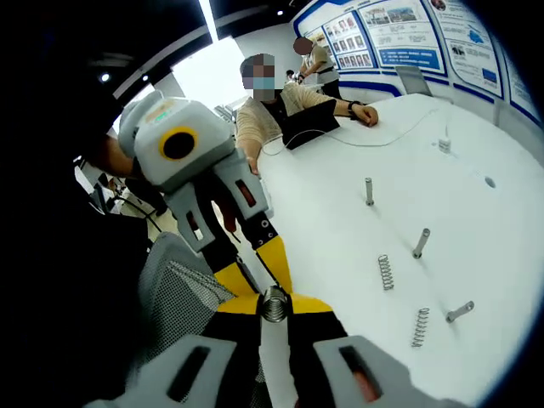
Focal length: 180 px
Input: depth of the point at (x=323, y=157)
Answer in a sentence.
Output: The estimated depth of the point at (x=323, y=157) from the camera is 48.8cm.
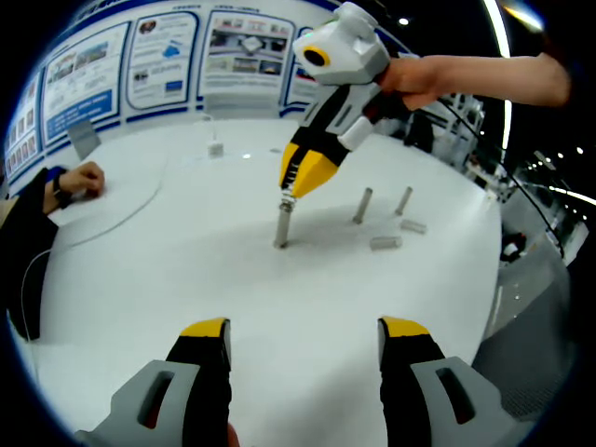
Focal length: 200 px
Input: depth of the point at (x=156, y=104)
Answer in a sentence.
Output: The estimated depth of the point at (x=156, y=104) from the camera is 124.8cm.
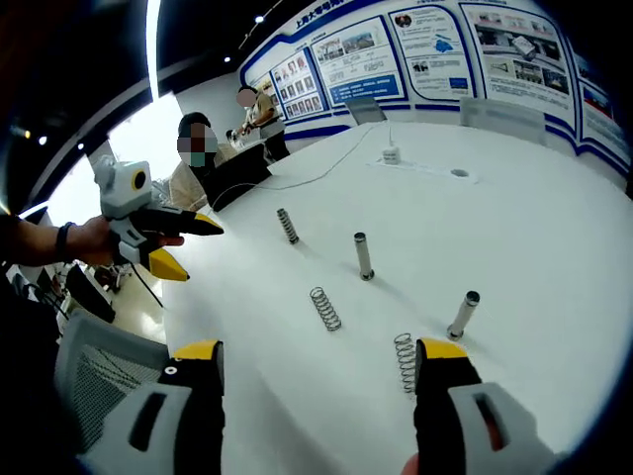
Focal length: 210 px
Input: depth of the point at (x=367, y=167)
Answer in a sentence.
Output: The estimated depth of the point at (x=367, y=167) from the camera is 48.0cm.
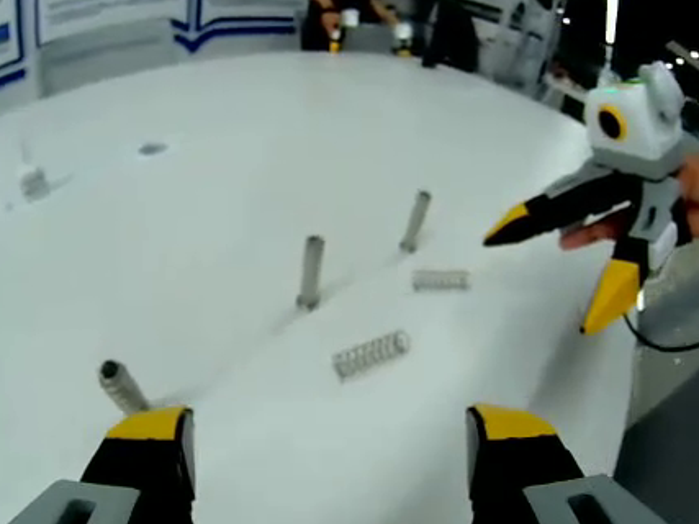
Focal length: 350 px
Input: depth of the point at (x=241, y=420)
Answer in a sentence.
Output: The estimated depth of the point at (x=241, y=420) from the camera is 17.7cm.
